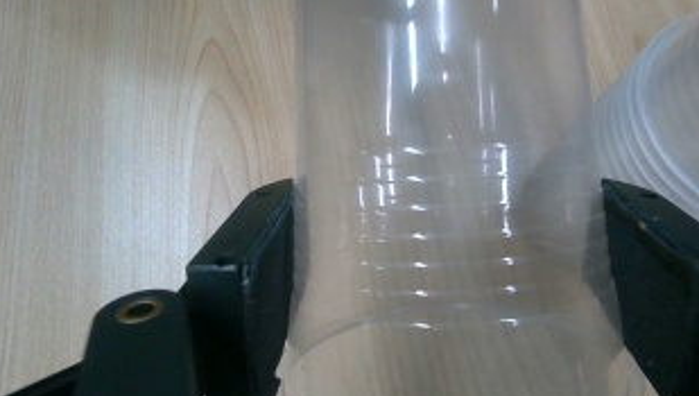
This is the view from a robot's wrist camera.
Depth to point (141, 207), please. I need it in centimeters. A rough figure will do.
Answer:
I'd say 21 cm.
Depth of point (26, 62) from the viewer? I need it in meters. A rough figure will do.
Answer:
Approximately 0.24 m.
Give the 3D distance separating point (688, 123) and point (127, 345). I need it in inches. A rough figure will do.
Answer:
Close to 5 in.
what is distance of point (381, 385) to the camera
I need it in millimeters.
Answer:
175 mm or so.
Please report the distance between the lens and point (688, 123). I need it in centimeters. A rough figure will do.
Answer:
About 12 cm.
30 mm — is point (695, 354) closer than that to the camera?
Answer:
No
